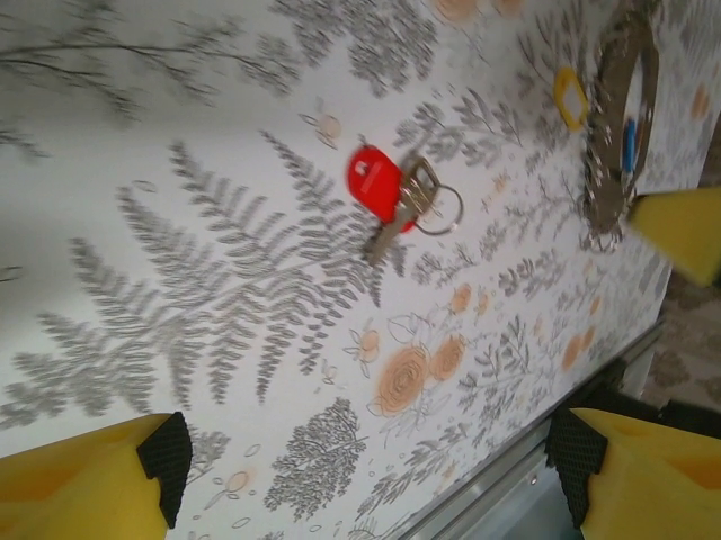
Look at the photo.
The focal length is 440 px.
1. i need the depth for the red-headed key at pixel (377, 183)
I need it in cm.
Roughly 18.1 centimetres.
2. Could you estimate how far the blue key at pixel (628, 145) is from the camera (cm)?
Roughly 36.5 centimetres.
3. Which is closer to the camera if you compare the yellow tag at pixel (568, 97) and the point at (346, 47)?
The point at (346, 47).
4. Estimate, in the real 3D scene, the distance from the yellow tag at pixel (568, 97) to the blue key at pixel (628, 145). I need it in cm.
Roughly 12.7 centimetres.
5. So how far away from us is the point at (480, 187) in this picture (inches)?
Roughly 9.4 inches.
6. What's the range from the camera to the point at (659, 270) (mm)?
Roughly 592 millimetres.
